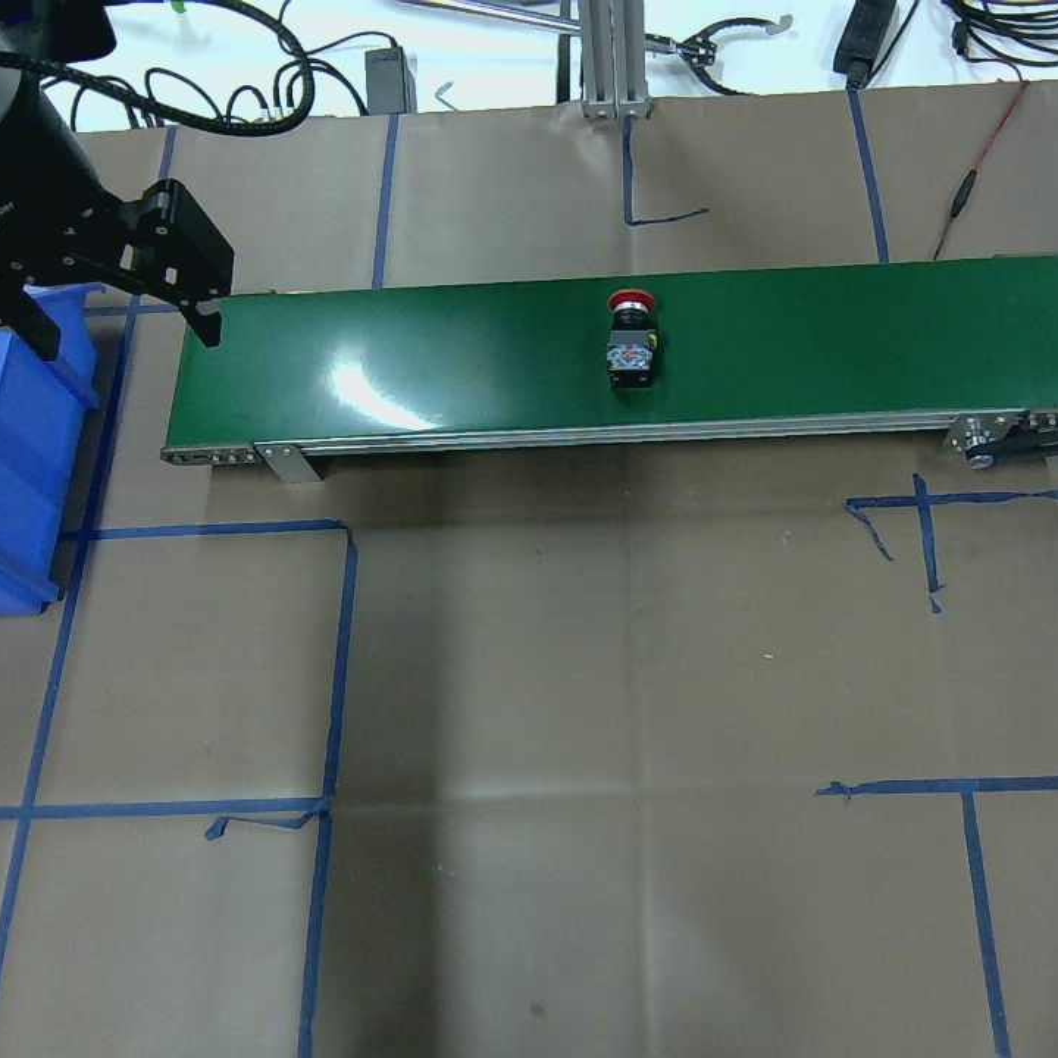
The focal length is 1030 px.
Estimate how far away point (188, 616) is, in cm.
86.8
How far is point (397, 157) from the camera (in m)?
1.067
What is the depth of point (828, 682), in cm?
81.3
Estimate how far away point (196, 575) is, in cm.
88.3
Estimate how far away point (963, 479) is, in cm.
87.7
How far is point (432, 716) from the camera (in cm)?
82.3
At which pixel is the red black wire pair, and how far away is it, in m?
(966, 187), 1.008 m
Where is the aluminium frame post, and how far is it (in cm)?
(612, 33), 97.4 cm
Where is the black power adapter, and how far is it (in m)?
(390, 78), 1.209 m
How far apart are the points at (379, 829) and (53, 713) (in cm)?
29.3
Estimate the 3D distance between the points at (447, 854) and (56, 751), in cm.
33.5
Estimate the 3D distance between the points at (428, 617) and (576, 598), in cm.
12.5
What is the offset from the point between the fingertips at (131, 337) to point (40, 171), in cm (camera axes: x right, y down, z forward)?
2.7, -4.4, -13.9
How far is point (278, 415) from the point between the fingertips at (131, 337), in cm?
28.9
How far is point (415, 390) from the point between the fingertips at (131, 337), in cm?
31.1
